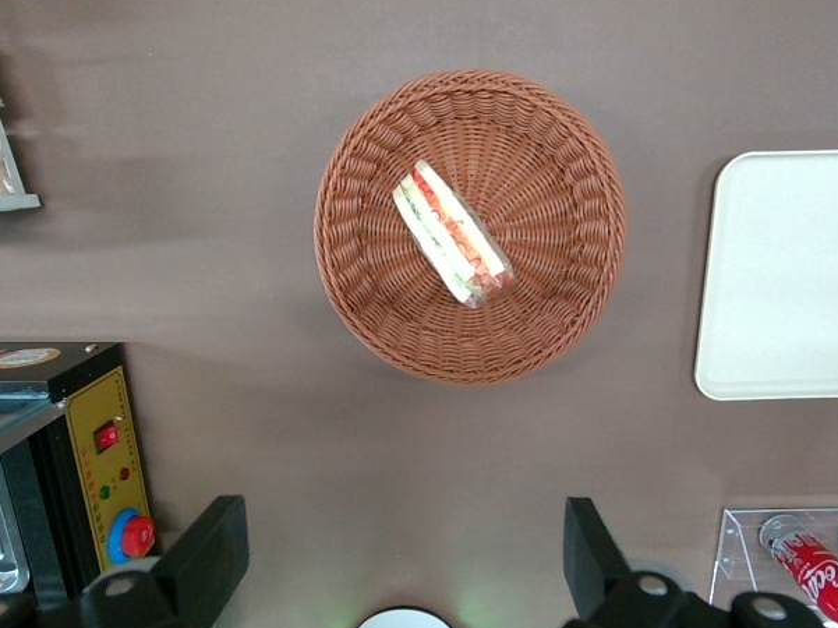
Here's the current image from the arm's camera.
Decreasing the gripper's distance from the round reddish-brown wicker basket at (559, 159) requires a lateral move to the right.
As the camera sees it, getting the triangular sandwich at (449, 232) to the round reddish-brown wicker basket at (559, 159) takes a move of 4 inches right, 3 inches up and 2 inches forward.
